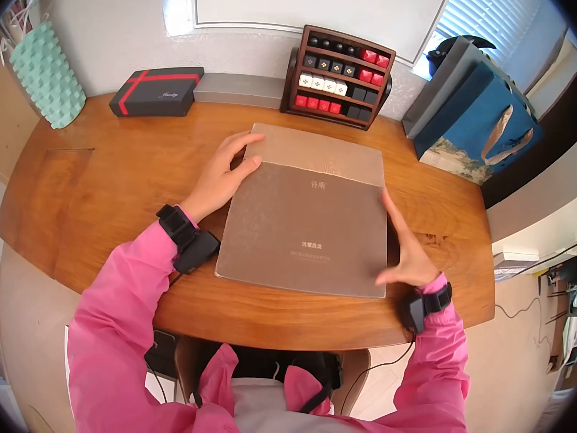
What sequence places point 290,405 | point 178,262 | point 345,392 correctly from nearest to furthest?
point 178,262 → point 290,405 → point 345,392

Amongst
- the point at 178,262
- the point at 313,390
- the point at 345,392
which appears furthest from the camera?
the point at 345,392

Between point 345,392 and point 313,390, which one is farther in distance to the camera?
point 345,392

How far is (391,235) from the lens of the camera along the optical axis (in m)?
0.31

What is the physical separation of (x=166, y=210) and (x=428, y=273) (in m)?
0.38

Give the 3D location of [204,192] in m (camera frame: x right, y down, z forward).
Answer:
(-0.112, -0.032, 0.281)

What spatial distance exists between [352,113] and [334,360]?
573 mm

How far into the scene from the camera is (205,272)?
29.7cm

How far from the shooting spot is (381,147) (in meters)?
0.43

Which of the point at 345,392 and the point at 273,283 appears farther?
the point at 345,392

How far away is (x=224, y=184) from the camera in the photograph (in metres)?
0.29

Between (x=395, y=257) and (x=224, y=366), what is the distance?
37.4cm

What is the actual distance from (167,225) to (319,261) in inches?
7.84

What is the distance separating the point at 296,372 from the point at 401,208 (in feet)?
1.27

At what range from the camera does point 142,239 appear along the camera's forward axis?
0.24m

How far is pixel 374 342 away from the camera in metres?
0.30

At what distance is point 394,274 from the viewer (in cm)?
27.0

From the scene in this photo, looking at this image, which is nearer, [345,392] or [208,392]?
[208,392]

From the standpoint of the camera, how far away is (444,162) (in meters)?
0.42

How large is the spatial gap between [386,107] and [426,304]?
43.5 centimetres

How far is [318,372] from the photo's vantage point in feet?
1.36

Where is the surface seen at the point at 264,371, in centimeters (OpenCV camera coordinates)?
(-4.9, 33.0, 38.7)

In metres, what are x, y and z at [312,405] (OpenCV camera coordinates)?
(0.052, 0.383, 0.326)
